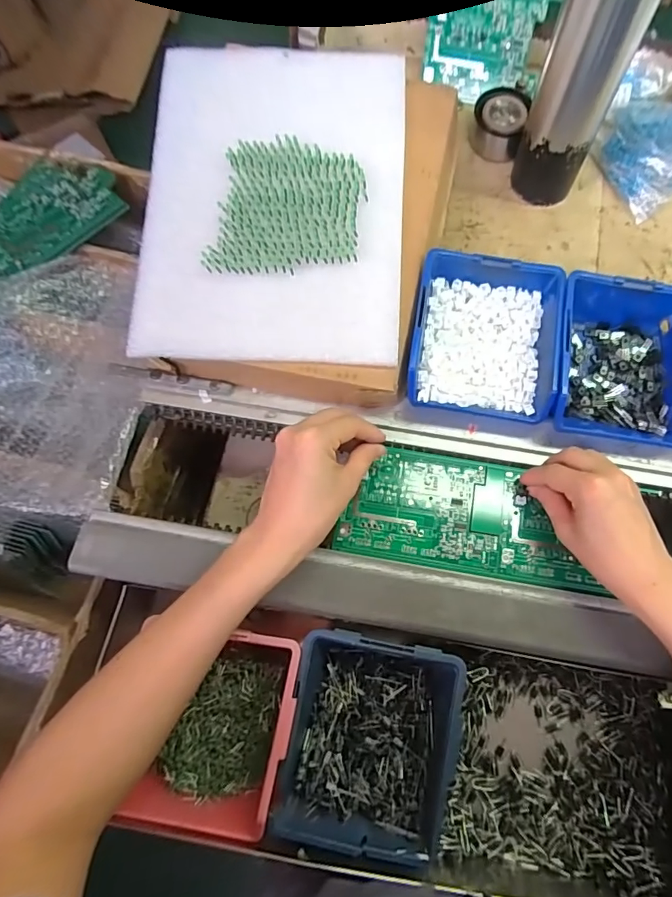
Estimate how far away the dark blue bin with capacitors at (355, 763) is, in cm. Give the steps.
Edges: (393, 644), (353, 859)
Actual size ≈ 16.4 cm
Size in pixels = √((393 − 353)² + (859 − 644)²) = 219 px
Focal length ≈ 460 px
Depth = focal length × actual size / size in pixels = 460 × 16.4 / 219 = 34.4 cm
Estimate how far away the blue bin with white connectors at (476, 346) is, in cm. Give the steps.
Edges: (499, 257), (476, 416)
Actual size ≈ 13.4 cm
Size in pixels = √((499 − 476)² + (416 − 257)²) = 161 px
Depth = focal length × actual size / size in pixels = 460 × 13.4 / 161 = 38.3 cm
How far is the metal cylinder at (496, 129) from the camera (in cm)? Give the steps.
Edges: (509, 87), (486, 161)
Actual size ≈ 7.8 cm
Size in pixels = √((509 − 486)² + (161 − 87)²) = 77 px
Depth = focal length × actual size / size in pixels = 460 × 7.8 / 77 = 46.6 cm
